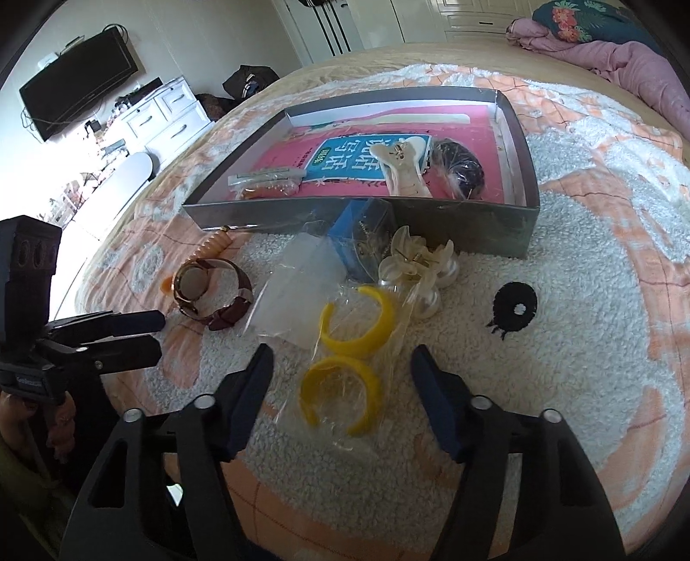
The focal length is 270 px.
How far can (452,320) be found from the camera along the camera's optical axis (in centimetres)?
12.5

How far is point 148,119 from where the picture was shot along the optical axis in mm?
939

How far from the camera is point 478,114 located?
23.2cm

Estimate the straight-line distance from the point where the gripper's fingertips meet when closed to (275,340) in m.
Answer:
0.043

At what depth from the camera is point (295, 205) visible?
16.9cm

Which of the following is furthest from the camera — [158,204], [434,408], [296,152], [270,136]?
[158,204]

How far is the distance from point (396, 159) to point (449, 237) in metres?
0.065

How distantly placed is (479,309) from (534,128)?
240 millimetres

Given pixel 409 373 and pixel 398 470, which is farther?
pixel 409 373

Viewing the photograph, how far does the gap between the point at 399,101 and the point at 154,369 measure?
384 millimetres

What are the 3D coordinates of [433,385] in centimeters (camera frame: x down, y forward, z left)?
(3.6, 8.7, -3.3)

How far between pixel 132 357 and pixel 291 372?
0.091 metres

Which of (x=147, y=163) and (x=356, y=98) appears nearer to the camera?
(x=356, y=98)

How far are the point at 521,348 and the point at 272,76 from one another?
2489mm

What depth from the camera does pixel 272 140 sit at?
1.063ft

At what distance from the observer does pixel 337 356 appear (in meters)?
0.113

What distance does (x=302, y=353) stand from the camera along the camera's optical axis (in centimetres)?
13.5

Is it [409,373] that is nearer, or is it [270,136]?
[409,373]

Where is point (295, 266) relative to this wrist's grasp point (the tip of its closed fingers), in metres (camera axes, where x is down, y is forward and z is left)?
(-0.047, 0.026, 0.029)

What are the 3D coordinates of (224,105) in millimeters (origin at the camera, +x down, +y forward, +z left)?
(-1209, 1355, 796)

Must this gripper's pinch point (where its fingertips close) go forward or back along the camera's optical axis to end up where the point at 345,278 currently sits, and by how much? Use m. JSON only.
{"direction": "forward", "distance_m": 0.024}

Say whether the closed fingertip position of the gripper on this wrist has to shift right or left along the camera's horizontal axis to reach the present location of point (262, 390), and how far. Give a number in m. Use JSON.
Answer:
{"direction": "left", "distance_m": 0.033}

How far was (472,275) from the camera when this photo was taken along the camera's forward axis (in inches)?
5.39

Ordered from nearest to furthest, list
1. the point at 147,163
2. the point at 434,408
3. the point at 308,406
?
the point at 434,408 < the point at 308,406 < the point at 147,163

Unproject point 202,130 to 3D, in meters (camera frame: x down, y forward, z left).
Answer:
(-0.957, 1.270, 0.874)

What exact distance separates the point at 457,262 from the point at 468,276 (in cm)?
1.2

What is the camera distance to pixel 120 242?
1.128 feet
